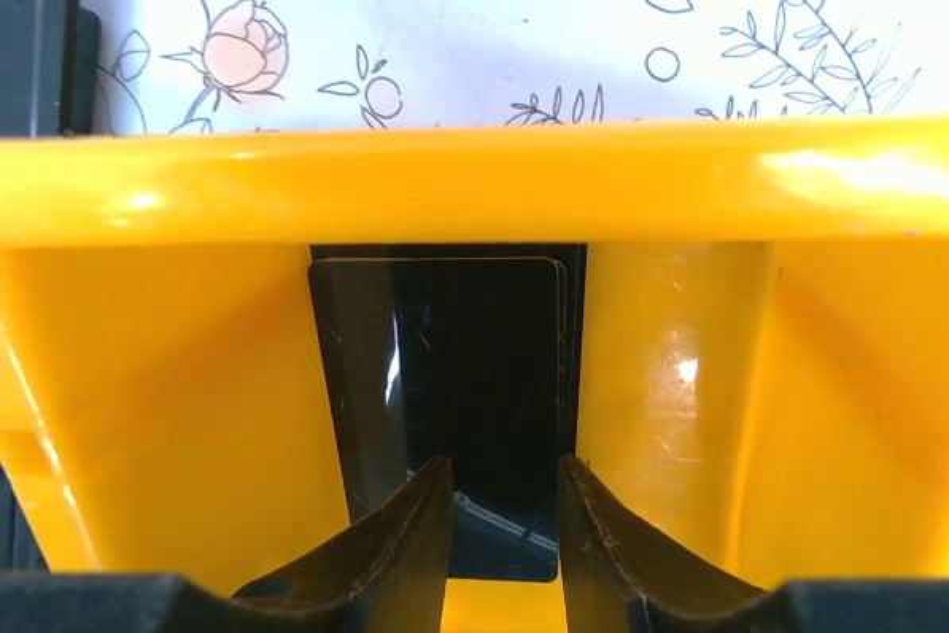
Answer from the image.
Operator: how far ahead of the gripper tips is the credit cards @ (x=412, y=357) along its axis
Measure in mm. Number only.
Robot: 19
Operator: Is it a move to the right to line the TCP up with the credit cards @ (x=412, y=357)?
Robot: No
